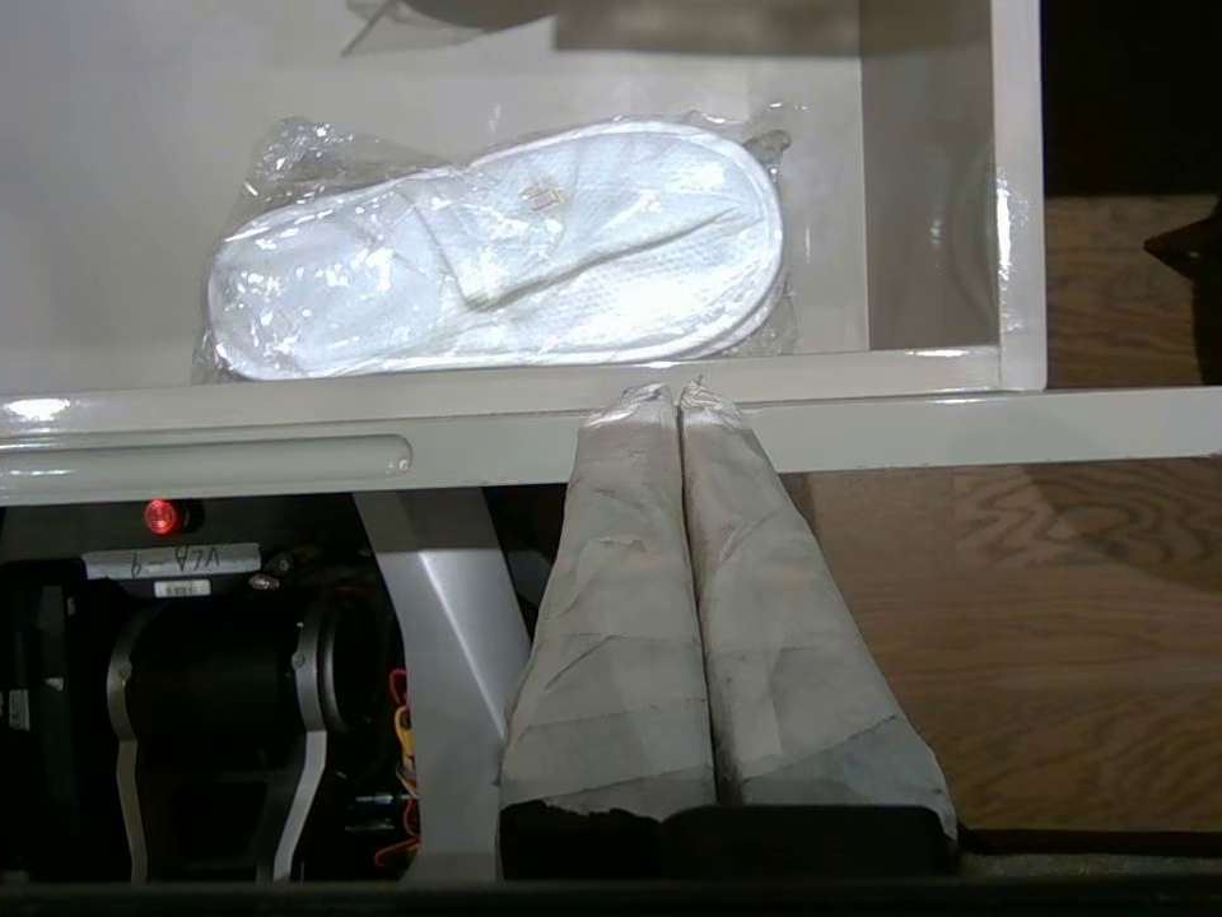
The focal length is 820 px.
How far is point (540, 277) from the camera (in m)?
0.365
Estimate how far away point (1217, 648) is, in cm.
79.4
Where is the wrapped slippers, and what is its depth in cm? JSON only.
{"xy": [498, 252], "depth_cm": 36.5}
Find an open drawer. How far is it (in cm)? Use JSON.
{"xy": [549, 438], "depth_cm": 21.0}
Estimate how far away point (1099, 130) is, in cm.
77.1
